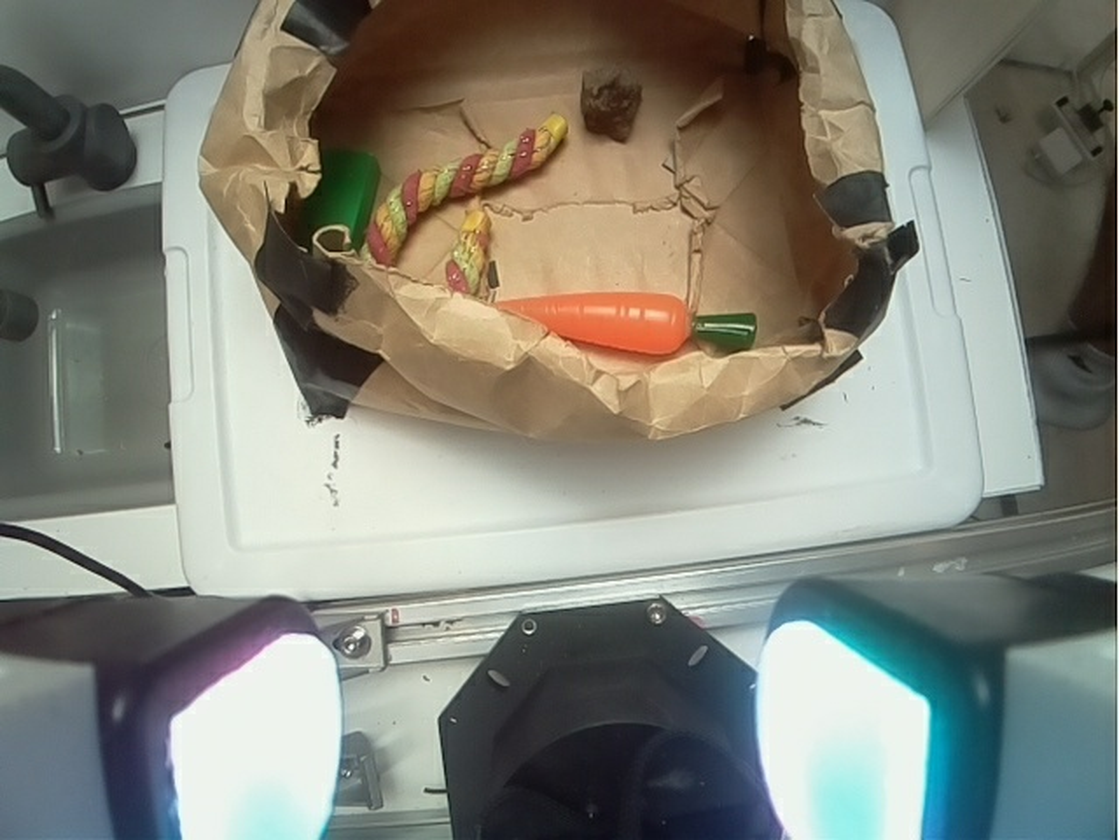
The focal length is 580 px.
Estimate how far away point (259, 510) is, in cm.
30.6
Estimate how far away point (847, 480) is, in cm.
30.0
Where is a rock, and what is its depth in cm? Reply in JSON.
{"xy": [611, 102], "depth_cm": 29.0}
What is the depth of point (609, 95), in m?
0.290
